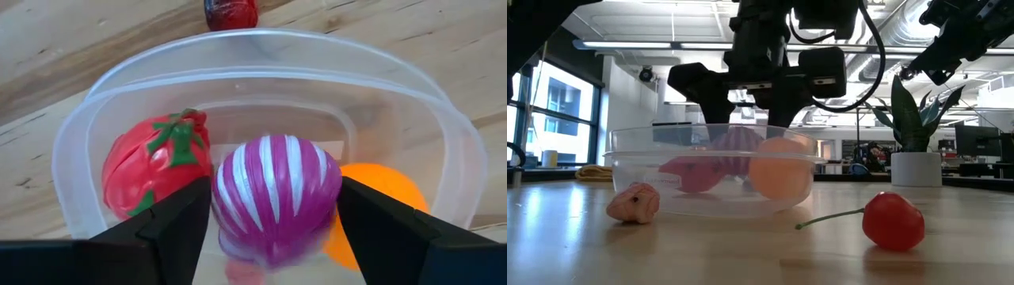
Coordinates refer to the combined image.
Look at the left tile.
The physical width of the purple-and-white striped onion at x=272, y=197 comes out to 4.5 cm.
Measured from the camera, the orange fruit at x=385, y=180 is 11.6 cm away.
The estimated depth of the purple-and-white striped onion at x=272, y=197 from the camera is 8.3 cm.
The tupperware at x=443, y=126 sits 13.8 cm from the camera.
